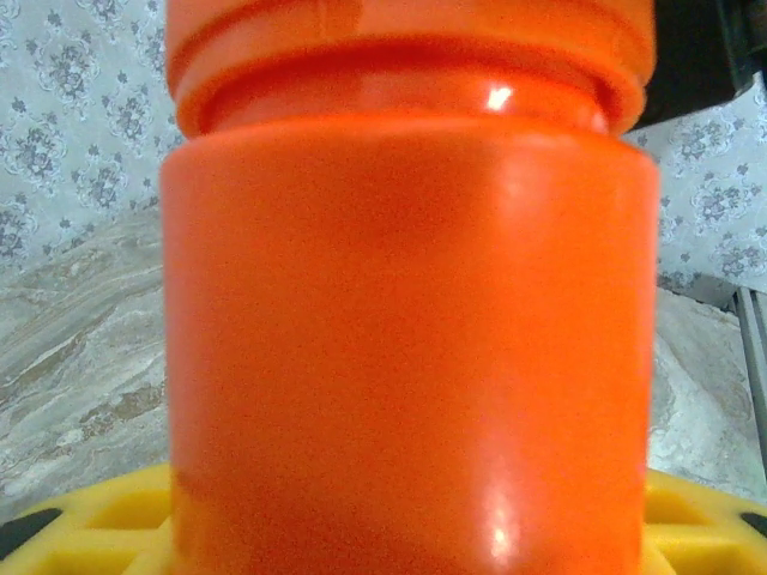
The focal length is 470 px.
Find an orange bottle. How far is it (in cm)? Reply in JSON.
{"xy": [409, 206], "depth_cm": 4.2}
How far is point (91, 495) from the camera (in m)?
0.067
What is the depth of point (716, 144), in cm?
54.8
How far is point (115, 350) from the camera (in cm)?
41.5
